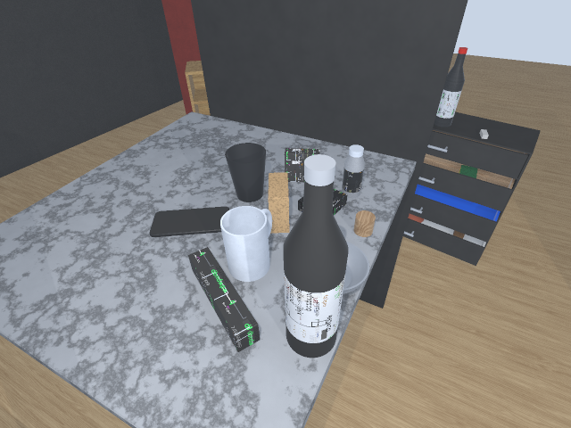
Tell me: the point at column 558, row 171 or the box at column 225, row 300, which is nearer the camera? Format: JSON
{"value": "box at column 225, row 300"}
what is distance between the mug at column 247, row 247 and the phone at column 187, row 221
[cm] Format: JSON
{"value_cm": 22.2}
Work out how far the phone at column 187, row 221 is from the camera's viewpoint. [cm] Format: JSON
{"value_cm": 71.4}
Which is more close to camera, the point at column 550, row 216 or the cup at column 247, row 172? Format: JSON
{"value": "cup at column 247, row 172"}
